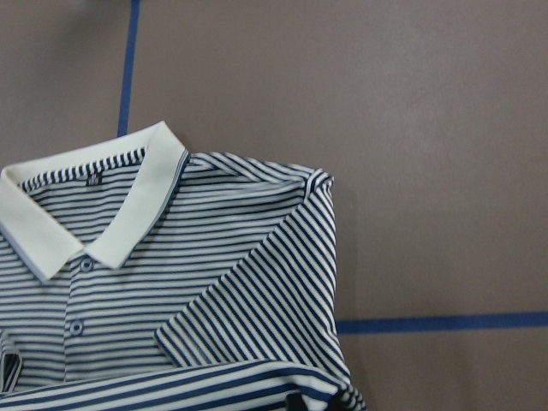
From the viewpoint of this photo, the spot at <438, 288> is 11 inches away.
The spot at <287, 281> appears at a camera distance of 11 inches.
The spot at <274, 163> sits 13 inches from the camera.
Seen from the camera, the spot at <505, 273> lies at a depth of 11 inches.
